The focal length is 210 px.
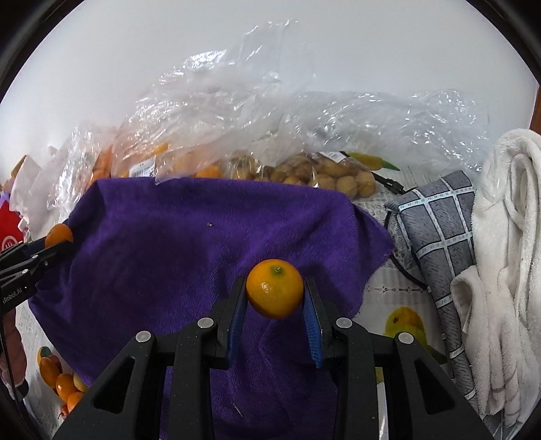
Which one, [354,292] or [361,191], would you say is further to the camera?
[361,191]

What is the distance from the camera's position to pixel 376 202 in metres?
0.198

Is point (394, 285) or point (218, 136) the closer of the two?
point (394, 285)

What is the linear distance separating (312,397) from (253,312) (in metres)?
0.073

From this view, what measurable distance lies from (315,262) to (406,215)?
0.089 meters

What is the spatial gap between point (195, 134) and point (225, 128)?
0.126 ft

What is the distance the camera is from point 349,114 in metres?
0.129

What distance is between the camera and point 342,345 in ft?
0.223

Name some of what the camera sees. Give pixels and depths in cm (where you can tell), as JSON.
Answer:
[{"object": "kumquat", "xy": [275, 288], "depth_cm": 9.9}, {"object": "white lace-pattern tablecloth", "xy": [399, 288]}, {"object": "white towel", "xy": [503, 237]}]

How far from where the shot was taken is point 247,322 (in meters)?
0.136

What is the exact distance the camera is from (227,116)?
190mm

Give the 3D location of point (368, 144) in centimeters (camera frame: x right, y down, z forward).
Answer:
(7.1, -6.5, 13.6)

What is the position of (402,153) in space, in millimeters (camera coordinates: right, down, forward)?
(110, -66, 147)

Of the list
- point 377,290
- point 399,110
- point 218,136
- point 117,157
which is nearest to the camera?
point 399,110

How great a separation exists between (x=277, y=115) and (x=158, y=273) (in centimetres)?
17.9

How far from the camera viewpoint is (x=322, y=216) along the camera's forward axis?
0.161 meters

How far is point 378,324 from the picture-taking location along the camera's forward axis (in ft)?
0.438

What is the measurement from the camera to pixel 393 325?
0.430ft
